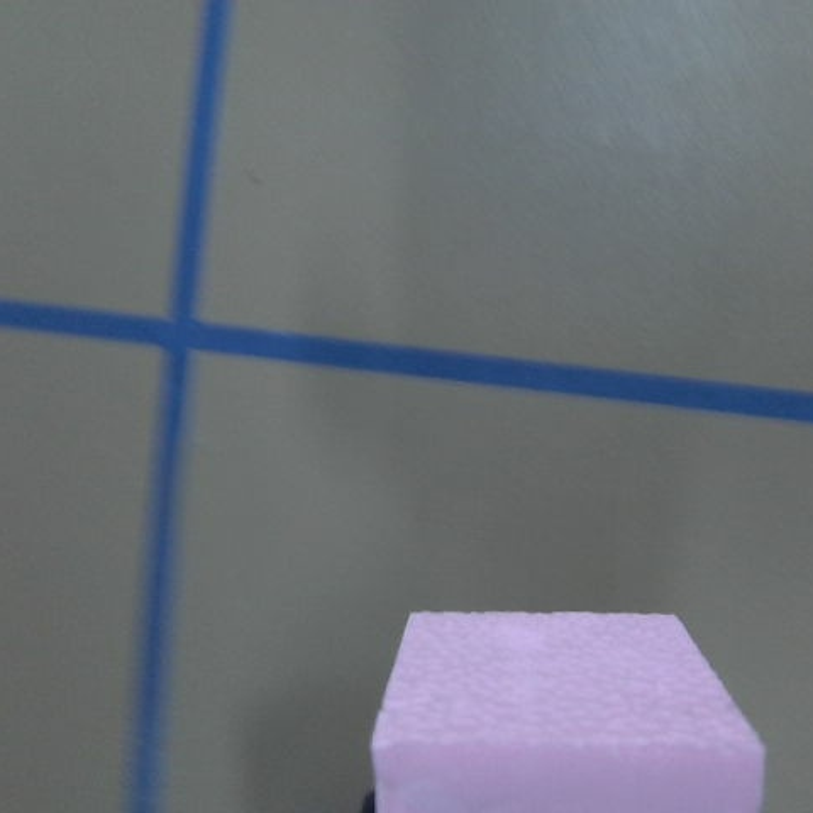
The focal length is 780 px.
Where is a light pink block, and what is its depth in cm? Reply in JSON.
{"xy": [515, 712], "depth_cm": 10.0}
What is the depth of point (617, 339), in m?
0.261
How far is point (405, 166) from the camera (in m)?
0.266
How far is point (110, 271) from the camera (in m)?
0.274
